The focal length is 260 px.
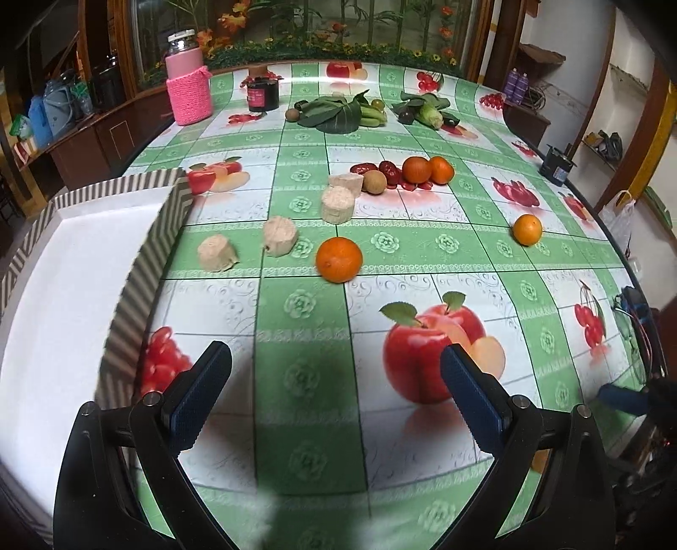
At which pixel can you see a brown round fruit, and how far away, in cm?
(374, 185), 23.4 cm

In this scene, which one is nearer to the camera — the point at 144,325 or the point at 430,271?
the point at 144,325

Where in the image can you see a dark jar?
(263, 90)

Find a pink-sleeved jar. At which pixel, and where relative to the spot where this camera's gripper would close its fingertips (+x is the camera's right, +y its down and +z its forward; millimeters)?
(188, 80), offset (-249, -366, 163)

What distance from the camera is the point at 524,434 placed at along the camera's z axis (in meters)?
0.049

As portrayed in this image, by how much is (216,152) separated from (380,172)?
0.720 feet

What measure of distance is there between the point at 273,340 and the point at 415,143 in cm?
33.2

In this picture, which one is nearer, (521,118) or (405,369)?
(405,369)

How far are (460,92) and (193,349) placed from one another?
725 mm

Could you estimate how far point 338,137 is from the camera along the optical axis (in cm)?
32.3

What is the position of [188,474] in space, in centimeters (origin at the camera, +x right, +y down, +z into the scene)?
(-8.4, 11.3, 9.8)

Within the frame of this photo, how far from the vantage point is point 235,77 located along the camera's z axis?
43.7 centimetres

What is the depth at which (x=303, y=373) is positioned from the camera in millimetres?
143

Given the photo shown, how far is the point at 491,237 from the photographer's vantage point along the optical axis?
227mm

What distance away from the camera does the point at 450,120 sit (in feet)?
1.290

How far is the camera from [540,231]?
207mm

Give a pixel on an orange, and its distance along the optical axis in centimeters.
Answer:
[338,260], 16.7 centimeters

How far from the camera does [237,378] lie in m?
0.137

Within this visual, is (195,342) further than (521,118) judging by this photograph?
No

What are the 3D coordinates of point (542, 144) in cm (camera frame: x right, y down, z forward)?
(139.9, -89.5, 117.8)

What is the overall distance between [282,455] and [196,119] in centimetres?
50.9
